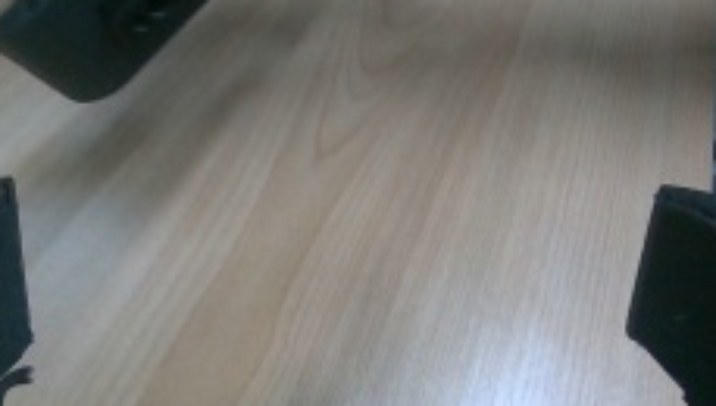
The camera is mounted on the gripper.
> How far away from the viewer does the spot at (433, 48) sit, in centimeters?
The depth is 26.8 cm.
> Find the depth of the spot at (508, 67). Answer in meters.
Roughly 0.271 m from the viewpoint.
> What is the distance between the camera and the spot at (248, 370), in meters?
0.175 m.
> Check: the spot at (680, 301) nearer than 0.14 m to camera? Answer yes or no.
yes
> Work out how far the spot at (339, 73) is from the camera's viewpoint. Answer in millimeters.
Roughly 248 mm.
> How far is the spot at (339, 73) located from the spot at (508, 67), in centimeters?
Looks like 6.8 cm.
